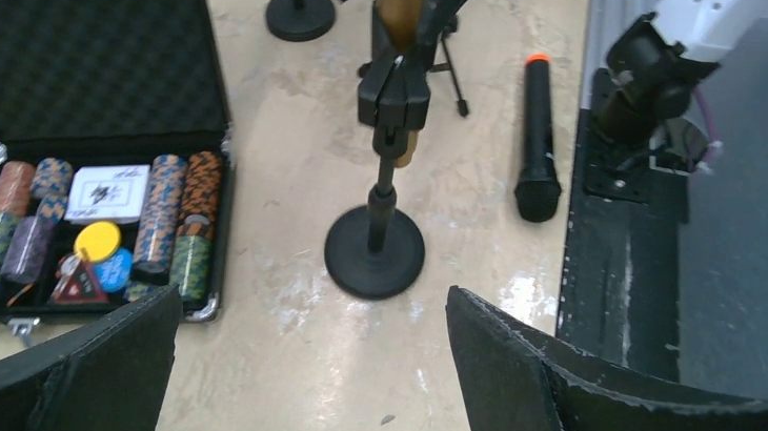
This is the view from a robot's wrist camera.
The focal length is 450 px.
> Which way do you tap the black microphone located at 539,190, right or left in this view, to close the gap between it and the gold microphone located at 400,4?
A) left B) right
A
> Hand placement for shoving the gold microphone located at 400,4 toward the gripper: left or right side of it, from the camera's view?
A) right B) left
A
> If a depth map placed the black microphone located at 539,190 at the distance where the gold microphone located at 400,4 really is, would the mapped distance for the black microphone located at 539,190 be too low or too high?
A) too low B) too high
A
